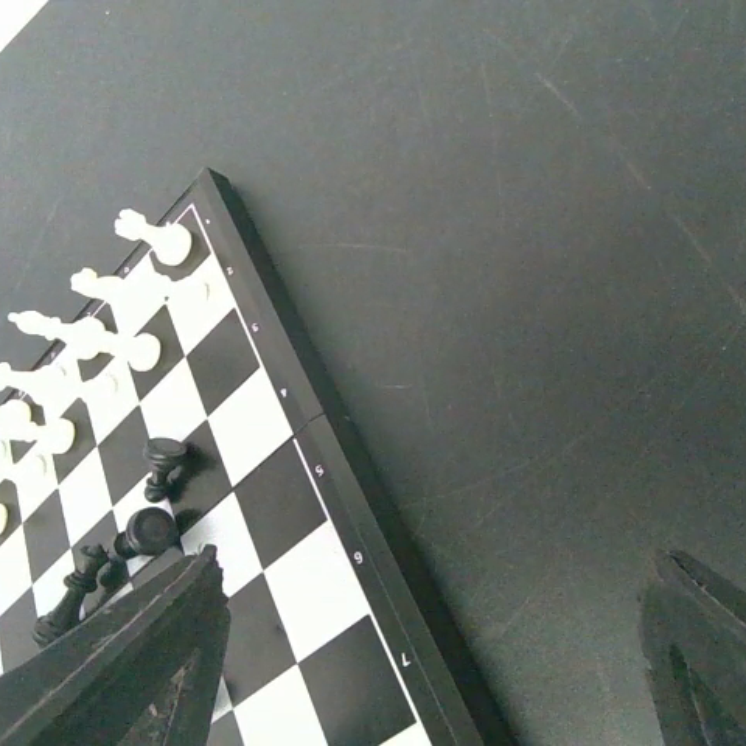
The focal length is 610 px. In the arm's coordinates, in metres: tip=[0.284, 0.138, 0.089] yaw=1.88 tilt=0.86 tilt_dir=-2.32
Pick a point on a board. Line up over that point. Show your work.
Board: pixel (336, 659)
Spot straight below the gripper: (585, 568)
Offset right in the picture ≈ -0.072 m
Offset up in the picture ≈ -0.027 m
Picture right, in the arm's axes = (cos(yaw), sin(yaw)) = (cos(1.88), sin(1.88)) = (-0.304, 0.953)
Picture up, in the arm's axes = (-sin(yaw), cos(yaw)) = (-0.953, -0.304)
Move = offset right * picture right + offset up * picture up = -0.072 * (-0.304, 0.953) + (-0.027) * (-0.953, -0.304) = (0.048, -0.060) m
Target = tip + move = (0.284, 0.138) + (0.048, -0.060) = (0.332, 0.078) m
Distance to move = sqrt(0.048^2 + (-0.060)^2) = 0.077 m
Lined up already (within 0.02 m)? 0.077 >= 0.02, so no
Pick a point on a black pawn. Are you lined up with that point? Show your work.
Black pawn: pixel (163, 451)
Spot straight below the gripper: (585, 568)
Offset right in the picture ≈ -0.146 m
Offset up in the picture ≈ 0.039 m
Picture right, in the arm's axes = (cos(yaw), sin(yaw)) = (cos(1.88), sin(1.88)) = (-0.304, 0.953)
Picture up, in the arm's axes = (-sin(yaw), cos(yaw)) = (-0.953, -0.304)
Move = offset right * picture right + offset up * picture up = -0.146 * (-0.304, 0.953) + 0.039 * (-0.953, -0.304) = (0.007, -0.151) m
Target = tip + move = (0.284, 0.138) + (0.007, -0.151) = (0.291, -0.013) m
Distance to move = sqrt(0.007^2 + (-0.151)^2) = 0.151 m
Lined up (within 0.02 m)? 0.151 >= 0.02, so no
